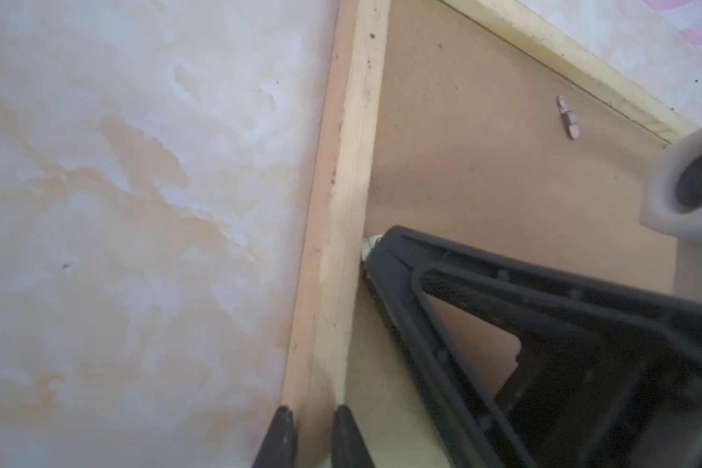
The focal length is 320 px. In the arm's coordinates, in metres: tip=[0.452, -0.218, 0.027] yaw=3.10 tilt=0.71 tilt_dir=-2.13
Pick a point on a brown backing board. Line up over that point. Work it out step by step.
Brown backing board: pixel (484, 177)
Spot straight below the gripper: (307, 428)
Gap right in the image ~ 0.098 m
Gap up in the image ~ 0.089 m
Image right, in the arm's axes = (cos(yaw), sin(yaw)) = (cos(3.10), sin(3.10)) = (-0.999, 0.042)
Image up, in the arm's axes = (-sin(yaw), cos(yaw)) = (-0.042, -0.999)
Move = gap right * image right + gap up * image up = 0.098 * (-0.999, 0.042) + 0.089 * (-0.042, -0.999) = (-0.102, -0.085) m
New position = tip + move = (0.452, -0.218) + (-0.102, -0.085) = (0.350, -0.303) m
Length of the move = sqrt((-0.102)**2 + (-0.085)**2) = 0.133 m
Lined up before moving (within 0.02 m)? 0.133 >= 0.02, so no
